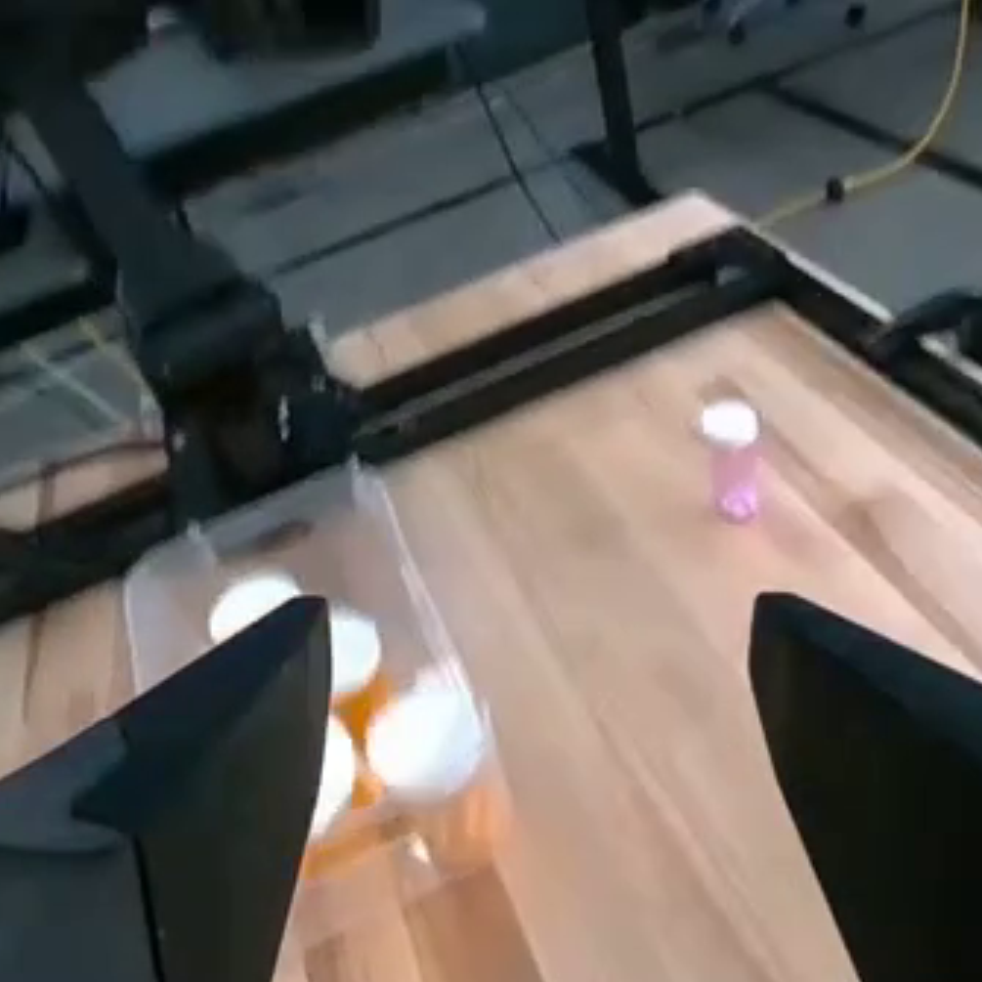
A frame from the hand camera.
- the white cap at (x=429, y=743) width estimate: 47 millimeters
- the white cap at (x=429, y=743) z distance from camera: 368 millimeters
